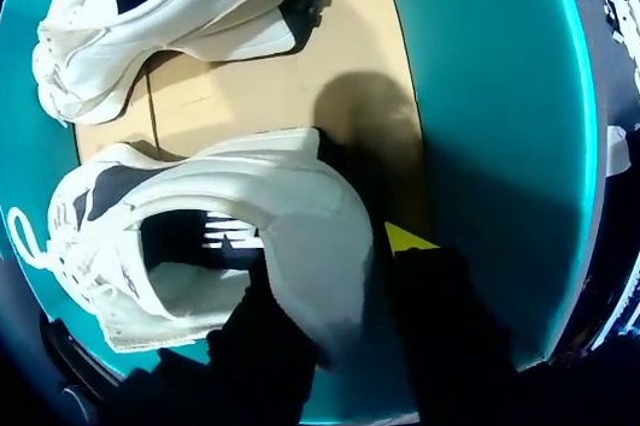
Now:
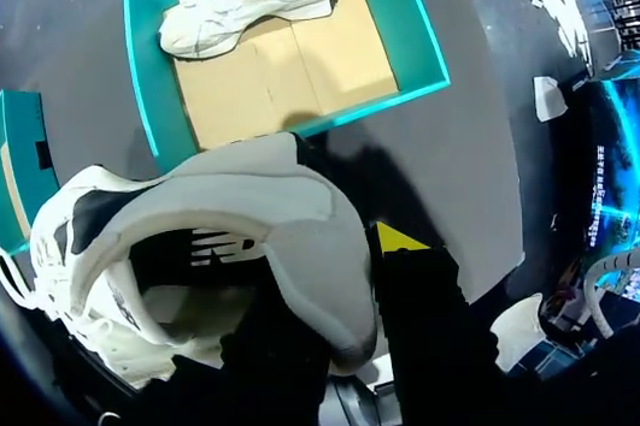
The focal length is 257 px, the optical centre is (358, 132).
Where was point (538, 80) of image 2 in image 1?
[610, 129]
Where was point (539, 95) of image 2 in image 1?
[608, 148]
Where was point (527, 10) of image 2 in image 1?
[607, 45]
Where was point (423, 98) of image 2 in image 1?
hidden
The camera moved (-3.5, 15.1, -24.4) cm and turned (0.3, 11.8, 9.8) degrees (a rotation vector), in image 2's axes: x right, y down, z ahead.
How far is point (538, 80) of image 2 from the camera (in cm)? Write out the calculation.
Same point in image 1: (610, 129)
Lens distortion: too large to triangulate
Depth by eye ≈ 170.6 cm
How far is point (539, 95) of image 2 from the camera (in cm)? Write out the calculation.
Same point in image 1: (608, 148)
Lens distortion: too large to triangulate
Depth by eye ≈ 170.9 cm
